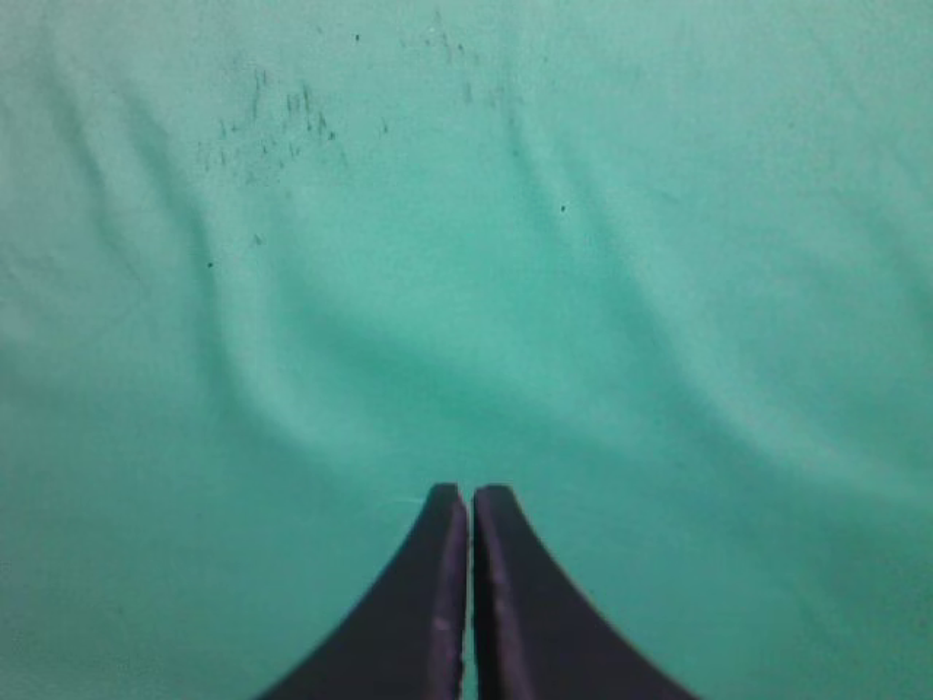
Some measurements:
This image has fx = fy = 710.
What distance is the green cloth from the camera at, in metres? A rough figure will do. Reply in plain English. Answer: In this image, the depth of the green cloth is roughly 0.27 m.
